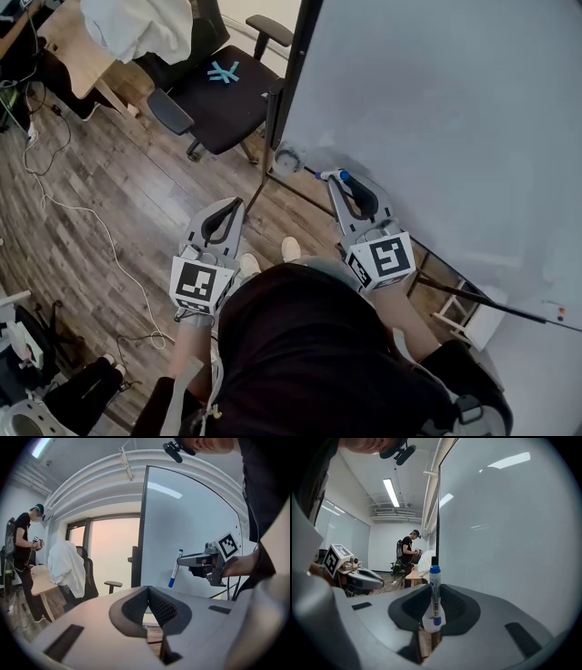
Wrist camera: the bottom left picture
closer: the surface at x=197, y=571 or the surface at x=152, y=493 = the surface at x=197, y=571
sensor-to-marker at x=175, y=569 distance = 0.223 metres
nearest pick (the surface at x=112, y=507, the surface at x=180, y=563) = the surface at x=180, y=563
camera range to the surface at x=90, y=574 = 0.699 metres
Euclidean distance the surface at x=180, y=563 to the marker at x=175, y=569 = 0.029 metres
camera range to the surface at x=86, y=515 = 0.964 metres
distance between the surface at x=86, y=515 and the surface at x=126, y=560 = 1.181 metres
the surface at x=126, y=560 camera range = 1.099 metres
